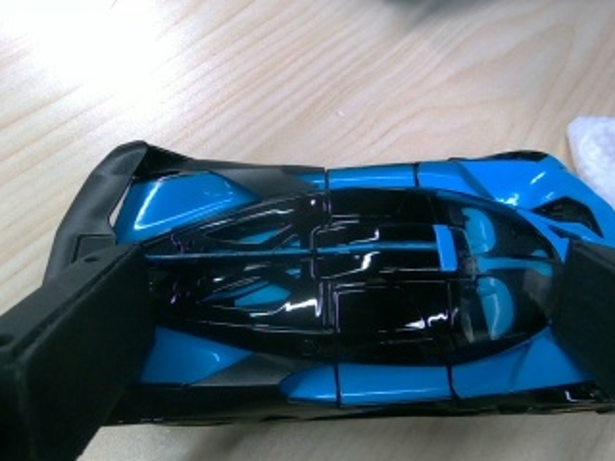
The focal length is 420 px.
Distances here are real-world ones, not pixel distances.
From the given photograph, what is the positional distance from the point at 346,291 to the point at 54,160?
0.13m

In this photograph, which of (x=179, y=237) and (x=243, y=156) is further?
(x=243, y=156)

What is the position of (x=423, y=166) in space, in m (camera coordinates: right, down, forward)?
(0.033, -0.018, 0.117)

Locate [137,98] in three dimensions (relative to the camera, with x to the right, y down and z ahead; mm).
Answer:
(-67, -52, 166)

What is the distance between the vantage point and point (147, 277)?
8.4cm

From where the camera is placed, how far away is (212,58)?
0.576 ft

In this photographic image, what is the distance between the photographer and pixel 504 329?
0.305 feet

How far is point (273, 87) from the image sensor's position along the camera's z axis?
16.7cm

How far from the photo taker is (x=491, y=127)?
0.15 meters

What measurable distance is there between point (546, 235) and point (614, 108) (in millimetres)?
97

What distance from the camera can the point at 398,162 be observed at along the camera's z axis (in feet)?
0.49

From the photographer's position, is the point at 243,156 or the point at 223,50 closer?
the point at 243,156

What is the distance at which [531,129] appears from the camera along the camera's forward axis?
15.3 centimetres

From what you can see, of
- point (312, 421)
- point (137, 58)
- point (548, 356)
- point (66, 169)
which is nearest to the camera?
point (548, 356)

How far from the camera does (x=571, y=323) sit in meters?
0.08

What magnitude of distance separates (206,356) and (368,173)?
56 millimetres

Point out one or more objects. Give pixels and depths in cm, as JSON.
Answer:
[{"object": "glossy black roof", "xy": [356, 289], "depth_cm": 8.6}]

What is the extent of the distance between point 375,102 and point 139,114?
0.301ft
